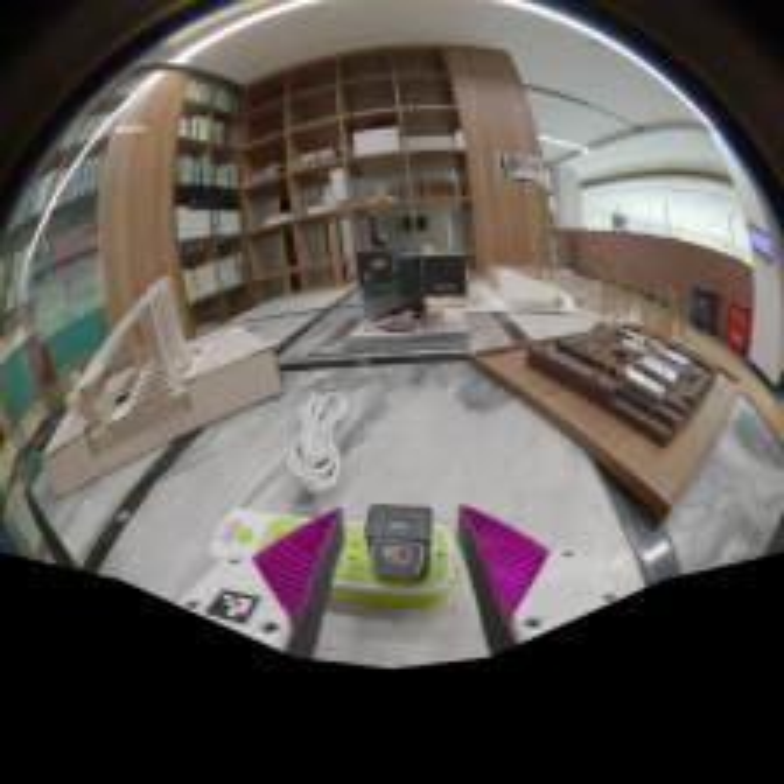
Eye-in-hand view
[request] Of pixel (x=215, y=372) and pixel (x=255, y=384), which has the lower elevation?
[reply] It's pixel (x=255, y=384).
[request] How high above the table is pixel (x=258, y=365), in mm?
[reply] Its height is 62 millimeters.
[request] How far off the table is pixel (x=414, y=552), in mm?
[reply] Its height is 68 millimeters.
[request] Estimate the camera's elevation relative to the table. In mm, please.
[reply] The camera is at 224 millimeters.
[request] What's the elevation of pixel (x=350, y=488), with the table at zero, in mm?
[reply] It's 0 millimeters up.
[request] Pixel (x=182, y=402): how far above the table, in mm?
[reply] Its height is 55 millimeters.
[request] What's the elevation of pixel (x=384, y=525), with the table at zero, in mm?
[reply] Its height is 82 millimeters.
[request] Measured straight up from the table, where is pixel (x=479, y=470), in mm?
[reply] It's 0 millimeters up.
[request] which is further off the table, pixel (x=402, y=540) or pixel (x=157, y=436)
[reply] It's pixel (x=402, y=540).
